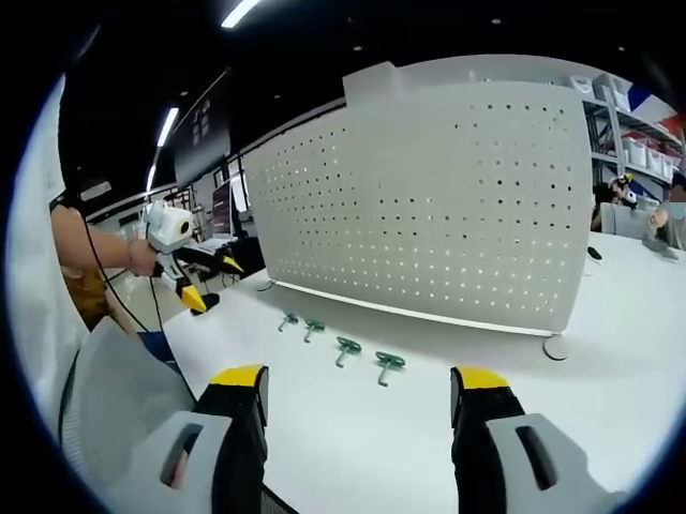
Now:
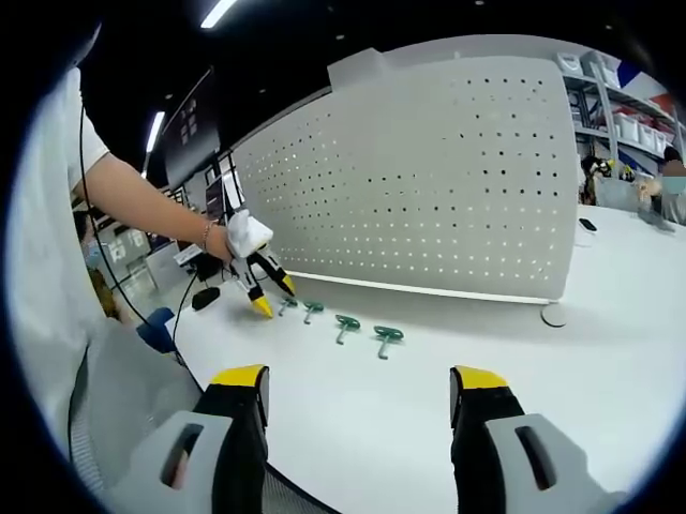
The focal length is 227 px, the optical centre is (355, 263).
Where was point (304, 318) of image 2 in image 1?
[305, 336]
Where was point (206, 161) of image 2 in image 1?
[215, 163]
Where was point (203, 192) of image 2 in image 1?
[210, 193]
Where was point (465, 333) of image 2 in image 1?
[467, 364]
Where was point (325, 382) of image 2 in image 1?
[322, 405]
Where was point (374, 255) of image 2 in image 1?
[380, 277]
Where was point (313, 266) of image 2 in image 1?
[316, 282]
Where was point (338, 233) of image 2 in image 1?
[344, 252]
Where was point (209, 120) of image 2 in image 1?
[221, 122]
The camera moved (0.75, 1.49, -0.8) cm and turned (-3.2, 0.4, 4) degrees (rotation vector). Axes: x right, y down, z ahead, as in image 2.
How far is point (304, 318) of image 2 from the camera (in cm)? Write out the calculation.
In image 1: (305, 336)
Lens distortion: small
Corrected for the turn = (305, 336) rotated by (3.2, -0.4, -4) degrees = (309, 326)
Parallax in y = 326 − 318 = 8 px, too small to triangulate
Depth ≈ 39.2 cm
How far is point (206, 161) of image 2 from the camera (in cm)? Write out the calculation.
In image 1: (215, 163)
Lens distortion: too large to triangulate
Depth ≈ 63.2 cm
